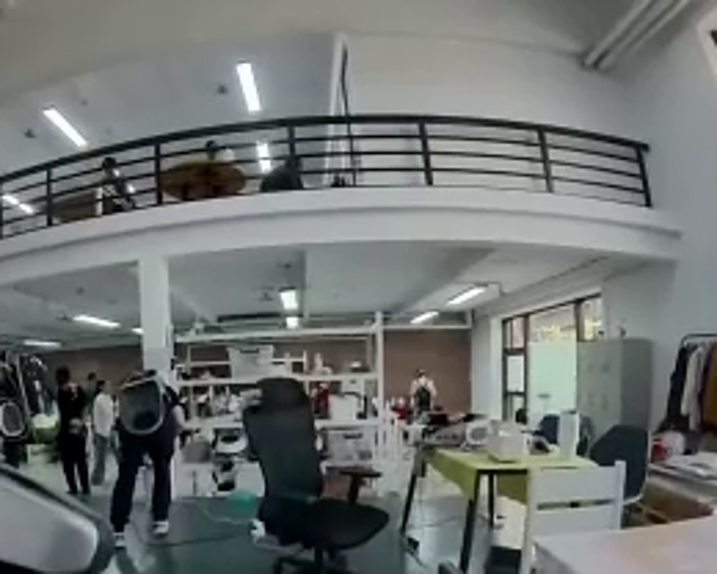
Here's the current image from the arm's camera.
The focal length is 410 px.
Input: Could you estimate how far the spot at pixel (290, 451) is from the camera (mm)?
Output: approx. 1993 mm
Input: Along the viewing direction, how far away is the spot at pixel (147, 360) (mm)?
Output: approx. 3430 mm
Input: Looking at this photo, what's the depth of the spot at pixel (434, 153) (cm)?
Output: approx. 429.3 cm
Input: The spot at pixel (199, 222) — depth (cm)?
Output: approx. 362.5 cm
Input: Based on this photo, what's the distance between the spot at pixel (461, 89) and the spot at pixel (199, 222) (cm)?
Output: approx. 340.6 cm
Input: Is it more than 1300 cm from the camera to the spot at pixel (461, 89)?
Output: no
